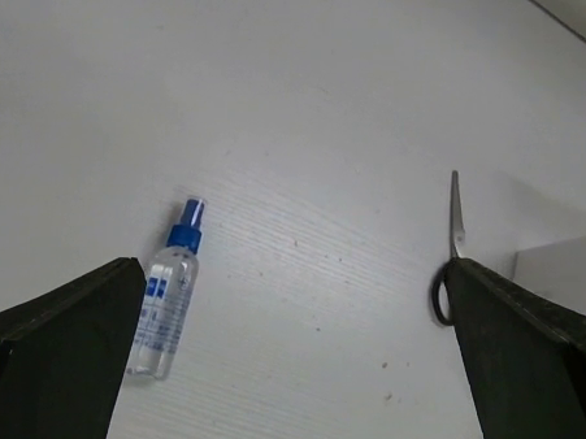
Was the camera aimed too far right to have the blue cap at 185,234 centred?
yes

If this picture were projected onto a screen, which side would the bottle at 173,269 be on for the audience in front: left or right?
left

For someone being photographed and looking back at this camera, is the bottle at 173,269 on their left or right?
right

